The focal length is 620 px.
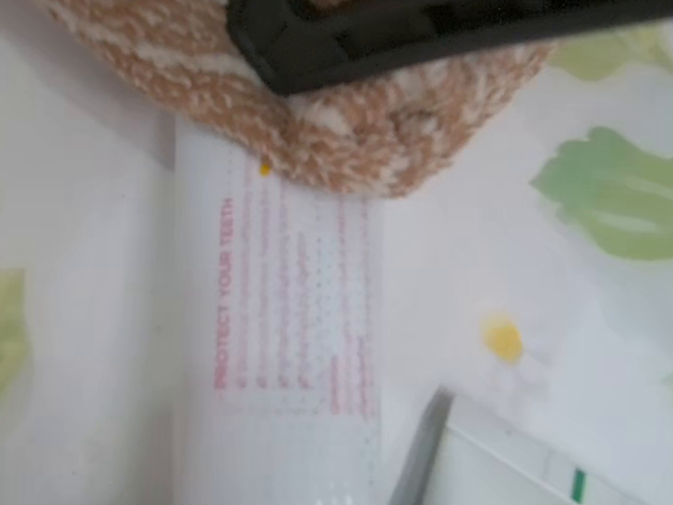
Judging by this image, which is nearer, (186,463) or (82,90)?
(186,463)

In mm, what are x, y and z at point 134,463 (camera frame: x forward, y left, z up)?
(100, 33, -32)

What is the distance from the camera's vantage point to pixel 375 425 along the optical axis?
0.318ft

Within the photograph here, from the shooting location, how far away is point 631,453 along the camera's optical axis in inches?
4.85

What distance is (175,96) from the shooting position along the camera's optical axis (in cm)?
9.5

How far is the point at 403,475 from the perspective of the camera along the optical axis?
11.1cm

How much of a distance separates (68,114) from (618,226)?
113 millimetres

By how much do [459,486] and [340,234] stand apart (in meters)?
0.05

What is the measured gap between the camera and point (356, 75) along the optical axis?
0.272ft

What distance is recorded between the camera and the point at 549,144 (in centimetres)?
13.7

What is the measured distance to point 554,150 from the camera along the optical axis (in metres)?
0.14

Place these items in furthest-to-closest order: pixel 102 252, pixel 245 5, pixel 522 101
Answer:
pixel 522 101
pixel 102 252
pixel 245 5

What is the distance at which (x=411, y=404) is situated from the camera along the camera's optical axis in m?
0.12

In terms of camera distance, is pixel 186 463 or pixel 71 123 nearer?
pixel 186 463

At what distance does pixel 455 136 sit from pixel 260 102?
3.0cm

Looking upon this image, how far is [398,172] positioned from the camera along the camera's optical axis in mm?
94

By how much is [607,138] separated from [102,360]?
0.371 feet

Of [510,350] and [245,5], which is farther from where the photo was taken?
[510,350]

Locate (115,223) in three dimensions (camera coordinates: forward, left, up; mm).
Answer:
(108, 40, 5)

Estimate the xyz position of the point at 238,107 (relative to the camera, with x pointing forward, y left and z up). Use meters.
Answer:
(0.093, 0.015, 0.021)

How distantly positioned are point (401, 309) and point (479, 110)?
0.04 m

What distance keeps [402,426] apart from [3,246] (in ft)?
0.25

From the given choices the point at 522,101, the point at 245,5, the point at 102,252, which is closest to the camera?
the point at 245,5
